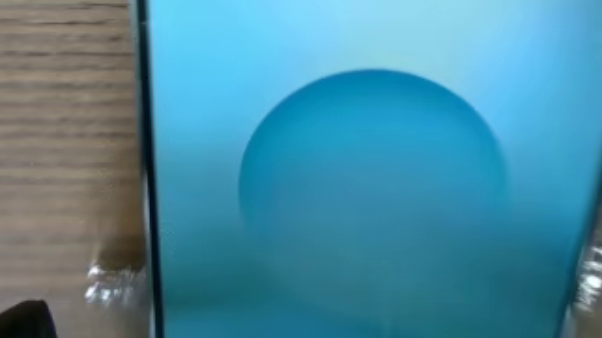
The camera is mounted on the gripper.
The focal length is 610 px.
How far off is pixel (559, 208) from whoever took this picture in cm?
about 9.0 cm
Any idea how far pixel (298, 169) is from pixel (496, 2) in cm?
about 3.7 cm
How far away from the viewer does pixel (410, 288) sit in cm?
about 9.9 cm
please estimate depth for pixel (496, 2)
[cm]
about 7.6 cm
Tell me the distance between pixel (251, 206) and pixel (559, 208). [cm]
about 4.7 cm
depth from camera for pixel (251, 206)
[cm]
about 9.4 cm
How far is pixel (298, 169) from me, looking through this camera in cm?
about 9.0 cm
